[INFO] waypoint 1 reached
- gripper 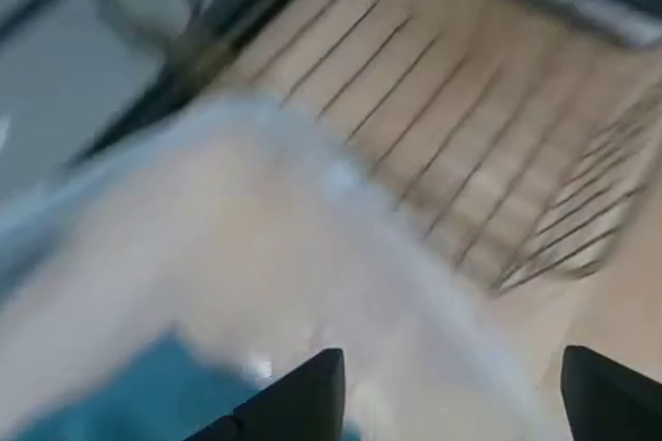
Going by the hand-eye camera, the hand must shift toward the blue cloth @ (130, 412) down.
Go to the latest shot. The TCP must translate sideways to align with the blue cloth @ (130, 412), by 143 millimeters to the left.
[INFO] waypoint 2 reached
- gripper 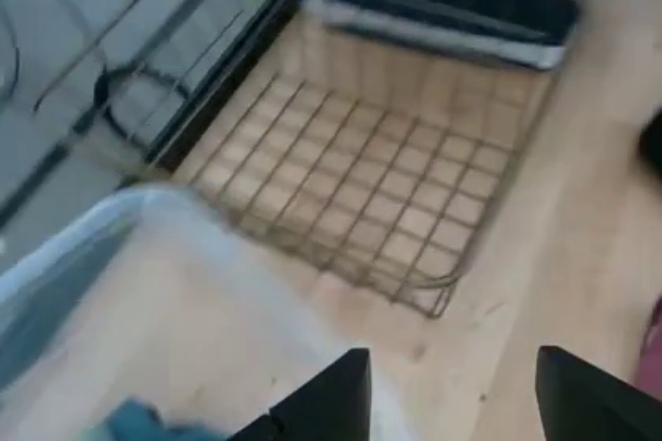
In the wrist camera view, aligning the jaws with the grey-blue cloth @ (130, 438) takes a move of 163 millimeters to the left and 129 millimeters down.
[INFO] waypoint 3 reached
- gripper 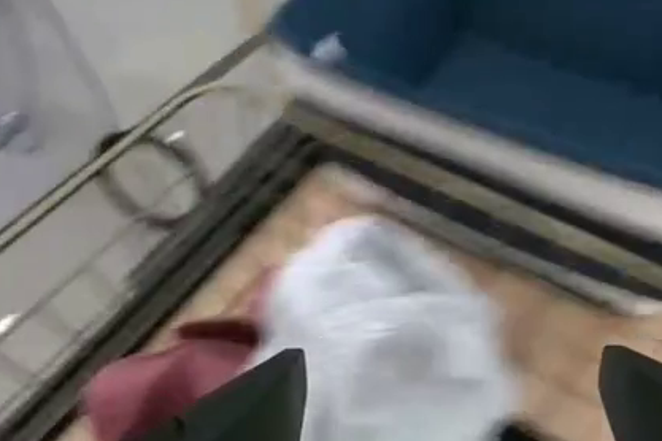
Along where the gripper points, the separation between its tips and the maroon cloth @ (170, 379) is 64 millimeters.
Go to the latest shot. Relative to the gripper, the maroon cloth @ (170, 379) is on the left.
